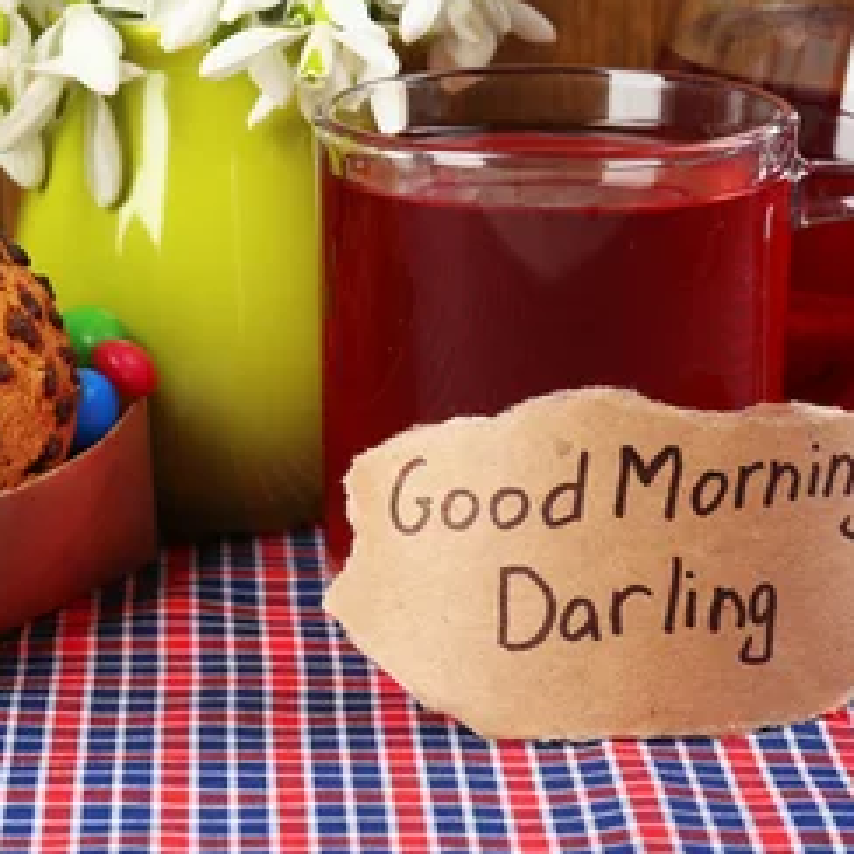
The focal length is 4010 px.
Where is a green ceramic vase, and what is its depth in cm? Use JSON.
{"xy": [204, 288], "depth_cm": 75.4}
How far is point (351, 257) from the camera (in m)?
0.69
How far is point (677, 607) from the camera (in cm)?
66.0
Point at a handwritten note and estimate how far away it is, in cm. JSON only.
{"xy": [635, 565], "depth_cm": 65.7}
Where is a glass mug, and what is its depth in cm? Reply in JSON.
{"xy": [589, 250], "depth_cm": 66.6}
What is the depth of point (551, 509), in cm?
65.5
